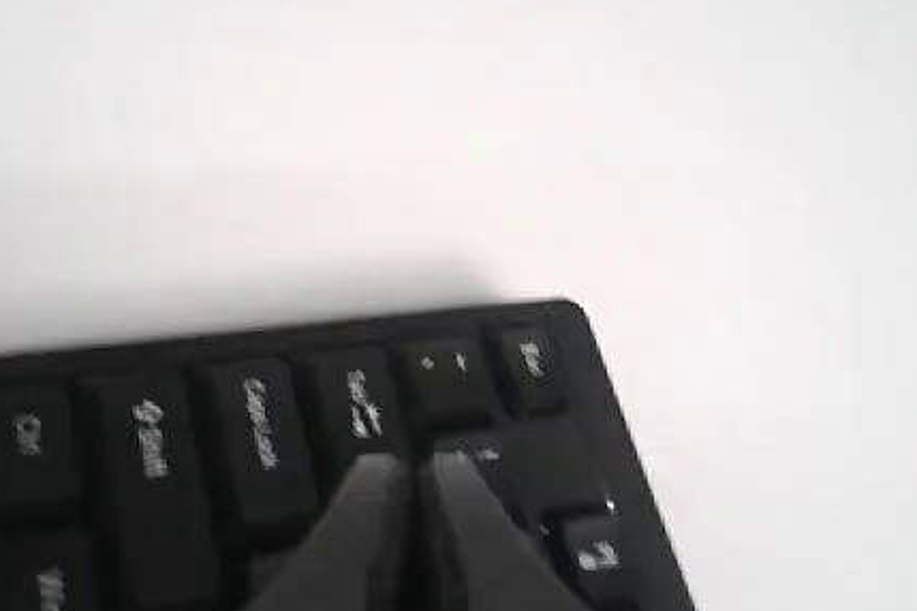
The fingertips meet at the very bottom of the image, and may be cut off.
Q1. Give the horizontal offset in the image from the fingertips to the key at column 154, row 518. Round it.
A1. Left: 4 cm.

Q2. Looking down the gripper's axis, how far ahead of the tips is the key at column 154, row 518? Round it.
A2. 4 cm.

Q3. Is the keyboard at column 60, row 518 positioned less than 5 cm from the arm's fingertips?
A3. No.

